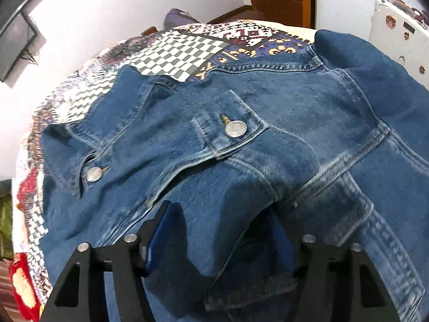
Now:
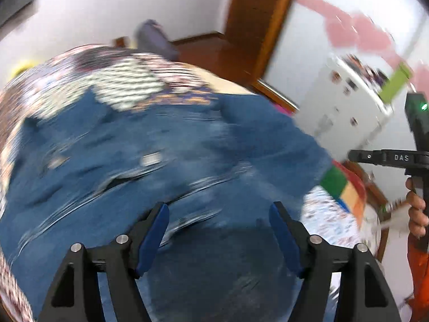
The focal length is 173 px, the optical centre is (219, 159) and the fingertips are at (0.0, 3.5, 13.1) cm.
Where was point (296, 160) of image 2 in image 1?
out of view
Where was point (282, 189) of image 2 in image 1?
[428, 158]
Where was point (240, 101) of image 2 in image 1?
[344, 39]
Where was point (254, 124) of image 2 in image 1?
[379, 67]
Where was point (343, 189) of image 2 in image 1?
out of view
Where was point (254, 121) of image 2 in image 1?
[374, 64]
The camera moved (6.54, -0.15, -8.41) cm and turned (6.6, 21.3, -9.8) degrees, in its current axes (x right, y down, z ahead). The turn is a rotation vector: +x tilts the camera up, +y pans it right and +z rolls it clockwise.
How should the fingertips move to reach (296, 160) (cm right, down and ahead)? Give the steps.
Same point in image 1: out of view, so can't triangulate
Estimated depth ≈ 22.7 cm
Right of the camera ≈ 10.8 cm
Down from the camera ≈ 0.2 cm
Offset = (right, down, depth) - fingertips = (10.8, 0.2, 22.7) - (0.0, 3.5, 13.1) = (10.8, -3.3, 9.6) cm
Between the fingers? no
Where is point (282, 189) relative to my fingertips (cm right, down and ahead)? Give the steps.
Same point in image 1: (428, 158)
Lens distortion: too large to triangulate
Estimated depth ≈ 20.7 cm
Right of the camera ≈ 8.0 cm
Down from the camera ≈ 3.8 cm
Offset = (right, down, depth) - fingertips = (8.0, 3.8, 20.7) - (0.0, 3.5, 13.1) = (8.0, 0.3, 7.6) cm
Between the fingers? no
